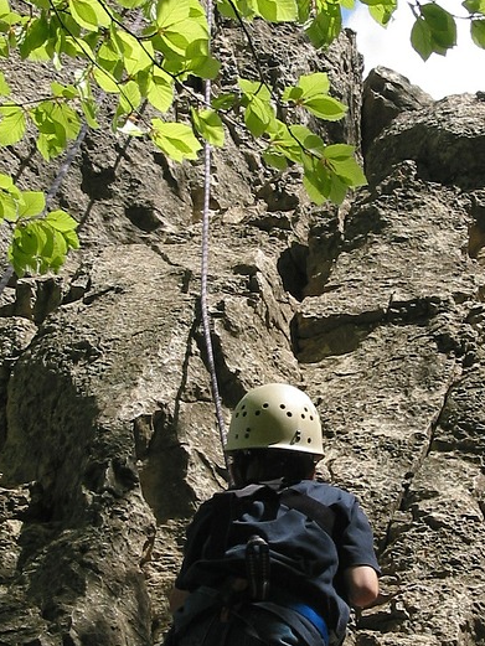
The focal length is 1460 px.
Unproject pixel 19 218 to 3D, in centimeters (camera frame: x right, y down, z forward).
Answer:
(-114, -54, 758)

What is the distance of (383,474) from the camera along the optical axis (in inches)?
295

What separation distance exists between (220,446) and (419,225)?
2604 millimetres

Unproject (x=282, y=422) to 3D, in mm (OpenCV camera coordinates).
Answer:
(182, 450, 6642)

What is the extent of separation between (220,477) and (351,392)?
3.62 feet

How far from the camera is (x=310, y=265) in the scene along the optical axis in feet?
31.9

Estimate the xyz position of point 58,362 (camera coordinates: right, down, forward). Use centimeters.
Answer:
(-99, 21, 801)

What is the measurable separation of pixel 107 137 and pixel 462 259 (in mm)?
3069

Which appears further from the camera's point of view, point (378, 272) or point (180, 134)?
point (378, 272)

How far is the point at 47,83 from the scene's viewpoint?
38.8 ft

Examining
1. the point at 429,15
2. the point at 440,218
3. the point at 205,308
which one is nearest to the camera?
the point at 429,15

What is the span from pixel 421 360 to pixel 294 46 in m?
4.75

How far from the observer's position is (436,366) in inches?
323

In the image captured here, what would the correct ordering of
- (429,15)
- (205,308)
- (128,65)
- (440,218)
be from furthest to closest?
(440,218) → (205,308) → (128,65) → (429,15)

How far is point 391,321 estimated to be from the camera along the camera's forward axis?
342 inches

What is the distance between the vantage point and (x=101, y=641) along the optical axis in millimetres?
6415

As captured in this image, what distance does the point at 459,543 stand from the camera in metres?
6.89

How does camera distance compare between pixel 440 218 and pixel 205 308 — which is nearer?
pixel 205 308

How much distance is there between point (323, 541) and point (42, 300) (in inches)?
139

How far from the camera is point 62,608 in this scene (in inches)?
255

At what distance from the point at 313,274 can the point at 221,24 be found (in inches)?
142

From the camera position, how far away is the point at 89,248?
969 centimetres
